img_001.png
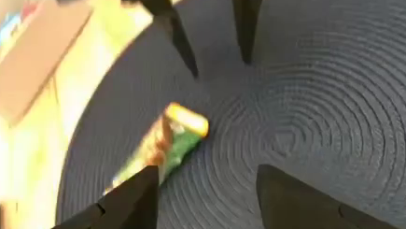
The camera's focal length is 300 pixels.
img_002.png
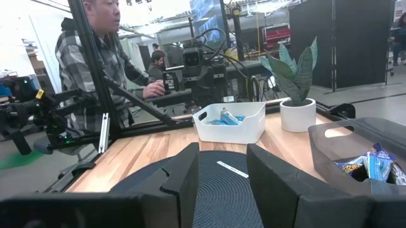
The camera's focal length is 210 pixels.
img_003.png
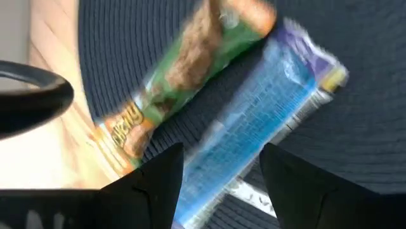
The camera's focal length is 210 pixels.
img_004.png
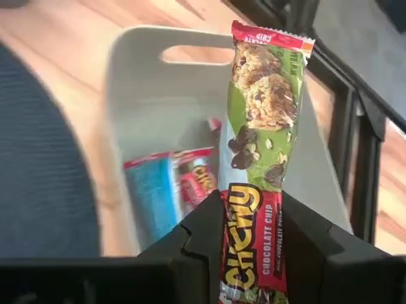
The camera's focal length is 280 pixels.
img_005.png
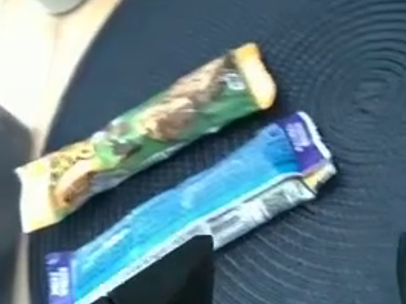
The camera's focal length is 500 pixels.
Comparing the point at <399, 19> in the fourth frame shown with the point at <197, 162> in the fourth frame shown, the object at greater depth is the point at <399, 19> in the fourth frame shown.
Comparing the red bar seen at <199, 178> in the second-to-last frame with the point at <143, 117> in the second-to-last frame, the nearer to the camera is the red bar seen at <199, 178> in the second-to-last frame.
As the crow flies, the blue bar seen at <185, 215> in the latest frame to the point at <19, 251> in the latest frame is 11.7 cm.
